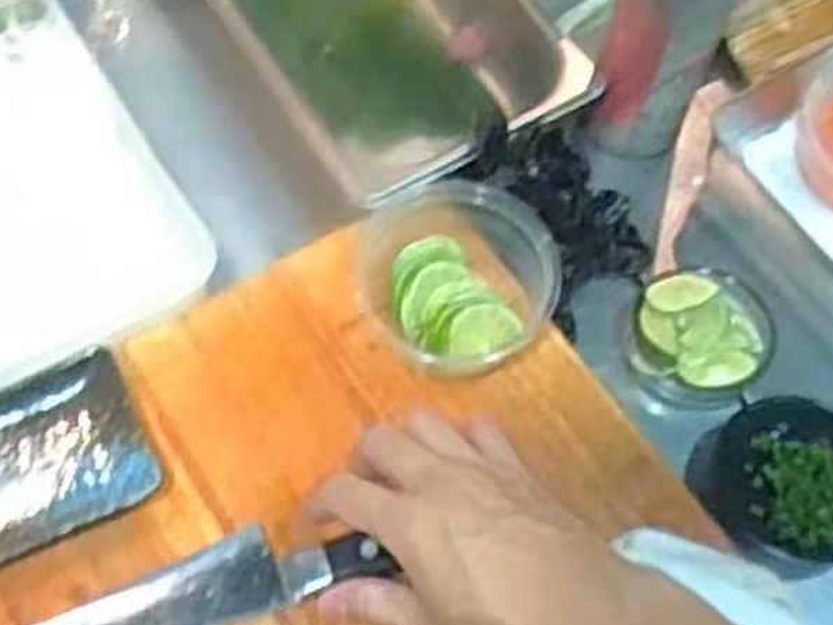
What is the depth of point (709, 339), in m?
0.609
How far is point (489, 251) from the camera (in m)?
0.551
